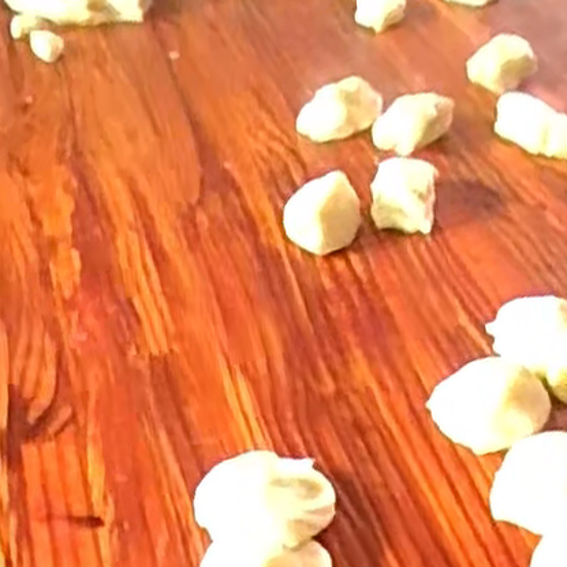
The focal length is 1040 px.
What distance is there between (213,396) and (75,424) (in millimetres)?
104

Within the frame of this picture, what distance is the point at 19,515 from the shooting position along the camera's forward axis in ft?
2.222

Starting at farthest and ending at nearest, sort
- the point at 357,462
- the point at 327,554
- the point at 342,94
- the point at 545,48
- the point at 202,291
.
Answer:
1. the point at 545,48
2. the point at 342,94
3. the point at 202,291
4. the point at 357,462
5. the point at 327,554

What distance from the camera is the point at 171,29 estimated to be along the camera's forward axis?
129.6cm

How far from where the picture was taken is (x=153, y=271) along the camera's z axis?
88.6cm

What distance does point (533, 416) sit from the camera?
708mm

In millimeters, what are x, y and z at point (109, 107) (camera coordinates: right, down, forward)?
(-182, -184, 1110)

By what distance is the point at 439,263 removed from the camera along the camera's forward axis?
0.883m

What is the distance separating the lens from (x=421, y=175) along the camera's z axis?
948 mm

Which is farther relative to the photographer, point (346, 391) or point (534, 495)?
point (346, 391)

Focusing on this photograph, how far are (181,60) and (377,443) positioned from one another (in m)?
0.688

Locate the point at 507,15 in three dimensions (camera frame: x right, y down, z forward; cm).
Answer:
(29.2, -34.7, 138.1)

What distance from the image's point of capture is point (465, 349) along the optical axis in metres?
0.806

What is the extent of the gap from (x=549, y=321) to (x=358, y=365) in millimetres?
148

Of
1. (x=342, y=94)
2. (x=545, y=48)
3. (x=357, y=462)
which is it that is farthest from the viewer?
(x=545, y=48)

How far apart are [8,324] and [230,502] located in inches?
11.06

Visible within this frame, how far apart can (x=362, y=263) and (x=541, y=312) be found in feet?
0.569

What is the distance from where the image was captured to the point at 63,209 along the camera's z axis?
0.990 meters

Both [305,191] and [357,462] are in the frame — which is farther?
[305,191]

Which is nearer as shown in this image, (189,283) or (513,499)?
(513,499)

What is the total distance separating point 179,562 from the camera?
0.649 metres

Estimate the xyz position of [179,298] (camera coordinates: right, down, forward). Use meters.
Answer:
(-0.086, 0.013, 0.866)

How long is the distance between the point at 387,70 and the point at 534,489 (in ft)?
2.352
